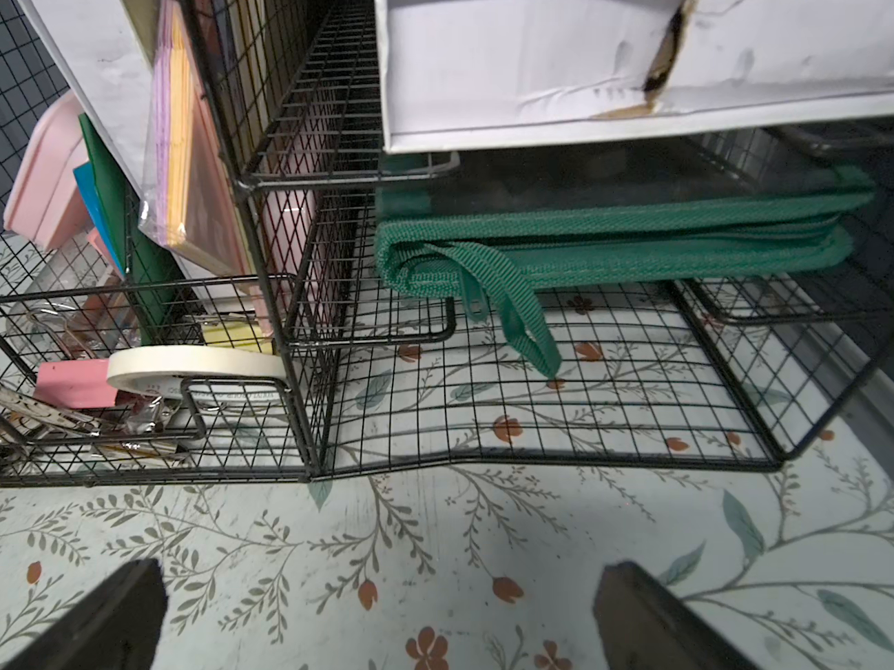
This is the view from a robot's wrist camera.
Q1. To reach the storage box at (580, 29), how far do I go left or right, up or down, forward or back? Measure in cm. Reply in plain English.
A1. The end effector reaches the storage box at (580, 29) with its fingertips after moving 5.2 cm to the right, 9.8 cm up and 8.2 cm forward.

